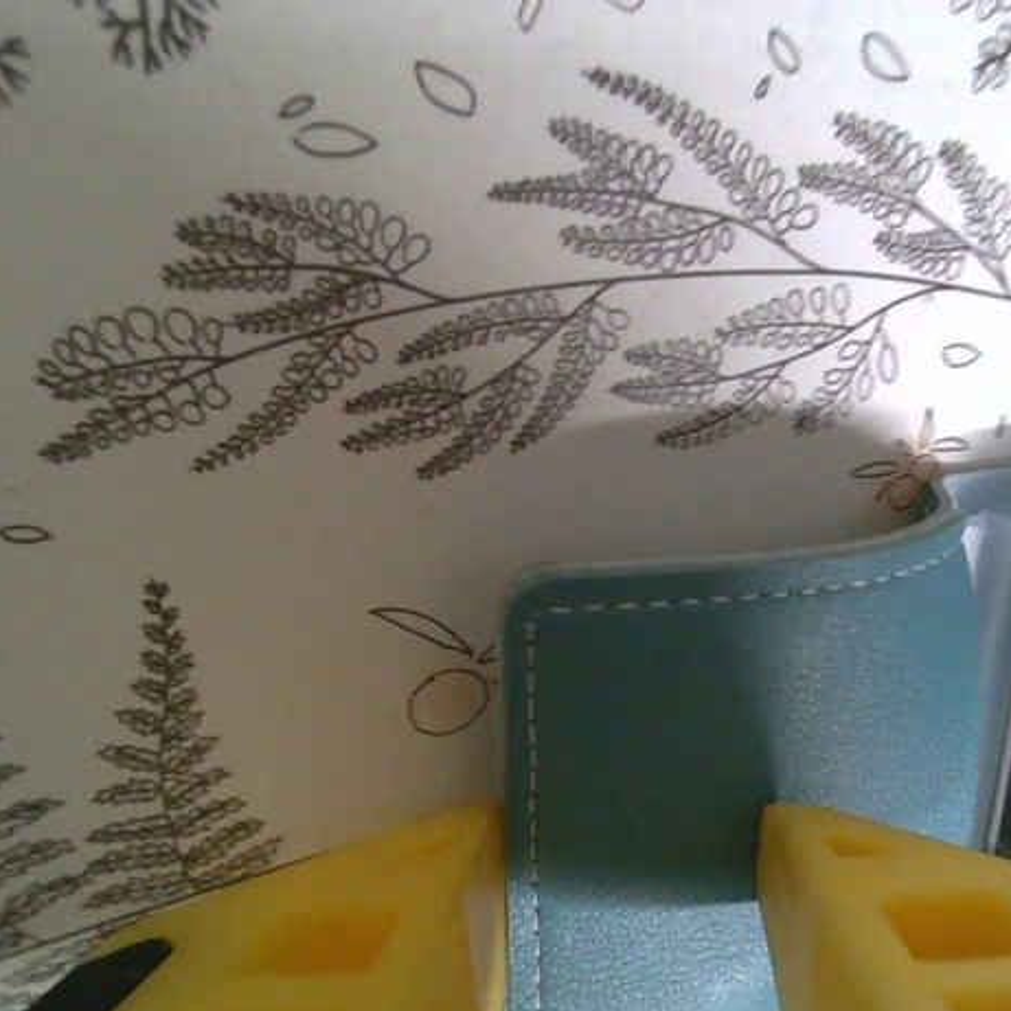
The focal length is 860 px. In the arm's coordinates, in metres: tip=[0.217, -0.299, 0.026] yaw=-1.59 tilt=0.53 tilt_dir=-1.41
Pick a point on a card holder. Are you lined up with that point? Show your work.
Card holder: pixel (687, 691)
Where the gripper would land: (651, 840)
Offset right in the picture ≈ 0.006 m
Offset up in the picture ≈ 0.017 m
Picture right, in the arm's axes = (cos(yaw), sin(yaw)) = (cos(-1.59), sin(-1.59)) = (-0.019, -1.000)
Picture up, in the arm's axes = (-sin(yaw), cos(yaw)) = (1.000, -0.019)
Move = offset right · picture right + offset up · picture up = 0.006 · (-0.019, -1.000) + 0.017 · (1.000, -0.019) = (0.017, -0.006) m
Target = tip + move = (0.217, -0.299) + (0.017, -0.006) = (0.234, -0.305) m
Length of the move = √(0.017² + (-0.006)²) = 0.018 m
Lined up (within 0.02 m)? 0.018 < 0.02, so yes
